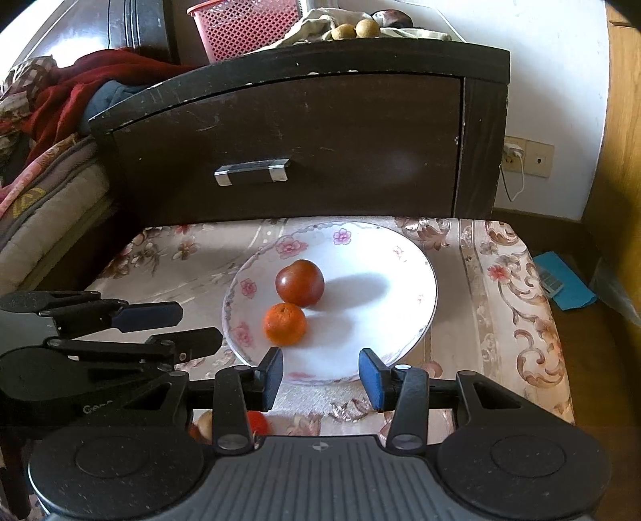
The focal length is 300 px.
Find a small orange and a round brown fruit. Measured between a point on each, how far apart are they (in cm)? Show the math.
Small orange: at (283, 322), depth ≈ 23.2 cm
Round brown fruit: at (299, 283), depth ≈ 25.2 cm
Offset across the image ≈ 3.3 cm
Depth offset = 25.2 - 23.2 = 2.0 cm
Distance = sqrt(offset across the image^2 + depth offset^2) = sqrt(3.3^2 + 2.0^2) = 3.9 cm
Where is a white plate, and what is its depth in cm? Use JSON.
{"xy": [377, 303], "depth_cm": 26.1}
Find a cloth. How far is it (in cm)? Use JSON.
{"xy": [112, 93], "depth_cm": 32.5}
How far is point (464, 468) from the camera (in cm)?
4.4
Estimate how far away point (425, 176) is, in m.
0.289
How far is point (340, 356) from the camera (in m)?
0.228
